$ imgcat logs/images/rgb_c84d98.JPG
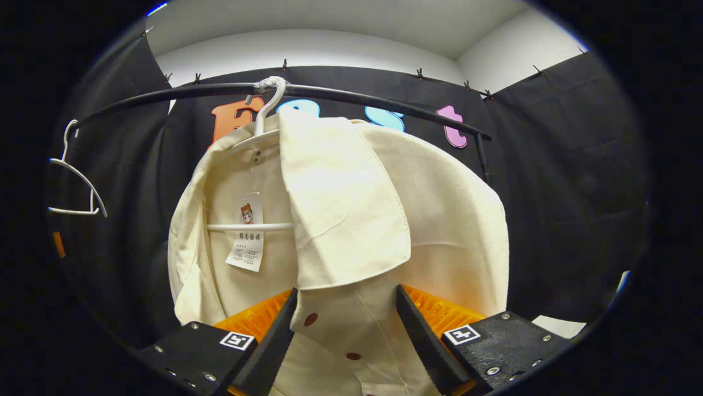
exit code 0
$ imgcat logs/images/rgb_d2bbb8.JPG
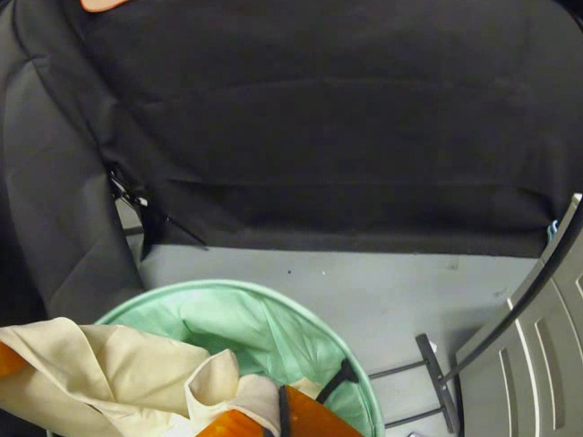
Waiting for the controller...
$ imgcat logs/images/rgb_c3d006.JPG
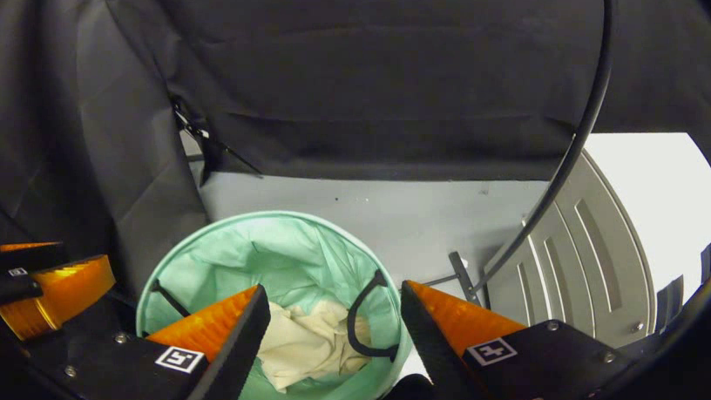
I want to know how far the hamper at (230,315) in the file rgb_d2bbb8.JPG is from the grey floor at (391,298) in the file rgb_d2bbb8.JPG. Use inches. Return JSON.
{"answer_in": 24.7}
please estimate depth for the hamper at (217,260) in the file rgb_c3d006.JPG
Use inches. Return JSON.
{"answer_in": 17.3}
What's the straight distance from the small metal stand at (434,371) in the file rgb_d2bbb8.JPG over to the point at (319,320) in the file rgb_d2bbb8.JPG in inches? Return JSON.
{"answer_in": 23.3}
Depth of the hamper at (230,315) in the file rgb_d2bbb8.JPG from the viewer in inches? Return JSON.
{"answer_in": 12.7}
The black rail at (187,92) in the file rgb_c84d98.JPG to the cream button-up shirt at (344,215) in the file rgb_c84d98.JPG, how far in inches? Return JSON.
{"answer_in": 10.5}
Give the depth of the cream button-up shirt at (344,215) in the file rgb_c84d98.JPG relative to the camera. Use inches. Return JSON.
{"answer_in": 4.4}
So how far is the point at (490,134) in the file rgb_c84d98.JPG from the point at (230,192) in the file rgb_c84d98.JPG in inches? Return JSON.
{"answer_in": 57.2}
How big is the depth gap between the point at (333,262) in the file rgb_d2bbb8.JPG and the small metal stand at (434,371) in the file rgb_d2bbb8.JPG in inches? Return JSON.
{"answer_in": 13.9}
